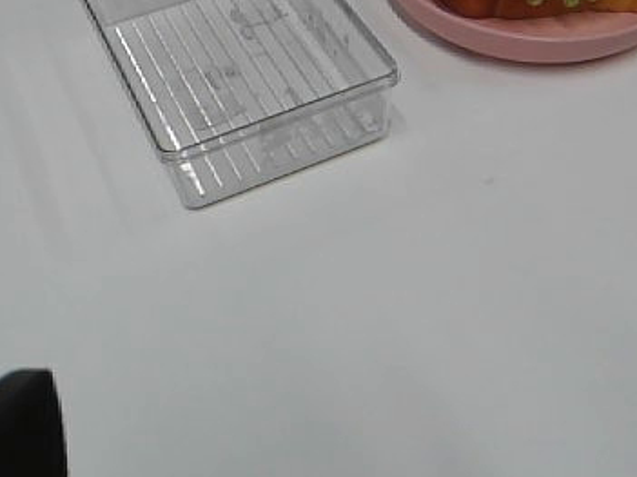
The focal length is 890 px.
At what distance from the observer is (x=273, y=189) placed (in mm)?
481

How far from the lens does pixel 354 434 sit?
389 millimetres

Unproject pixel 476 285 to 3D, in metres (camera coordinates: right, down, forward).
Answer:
(0.077, 0.023, 0.432)

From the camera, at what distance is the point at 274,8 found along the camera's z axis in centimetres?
57.8

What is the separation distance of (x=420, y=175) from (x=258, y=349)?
133 millimetres

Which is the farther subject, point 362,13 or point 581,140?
point 362,13

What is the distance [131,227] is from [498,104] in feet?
0.709

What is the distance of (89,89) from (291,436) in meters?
0.261

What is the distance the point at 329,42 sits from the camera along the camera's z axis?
21.27 inches

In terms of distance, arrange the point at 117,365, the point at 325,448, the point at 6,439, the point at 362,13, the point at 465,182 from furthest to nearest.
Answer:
the point at 362,13
the point at 465,182
the point at 117,365
the point at 325,448
the point at 6,439

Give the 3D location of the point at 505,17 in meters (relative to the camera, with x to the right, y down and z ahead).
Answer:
(0.116, -0.138, 0.548)

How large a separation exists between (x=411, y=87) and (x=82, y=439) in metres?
0.266

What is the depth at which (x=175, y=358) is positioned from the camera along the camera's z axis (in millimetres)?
420

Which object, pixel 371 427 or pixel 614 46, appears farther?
pixel 614 46

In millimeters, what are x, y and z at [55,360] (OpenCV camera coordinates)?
(-121, 56, 424)

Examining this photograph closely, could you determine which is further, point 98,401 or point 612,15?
point 612,15

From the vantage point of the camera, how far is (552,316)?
418 millimetres

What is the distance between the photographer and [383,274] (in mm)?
440

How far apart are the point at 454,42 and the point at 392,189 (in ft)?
0.388

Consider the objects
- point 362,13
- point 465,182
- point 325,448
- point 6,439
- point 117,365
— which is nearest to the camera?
point 6,439

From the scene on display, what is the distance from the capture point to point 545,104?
1.661ft

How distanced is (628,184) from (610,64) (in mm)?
96

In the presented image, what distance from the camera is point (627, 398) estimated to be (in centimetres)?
39.0
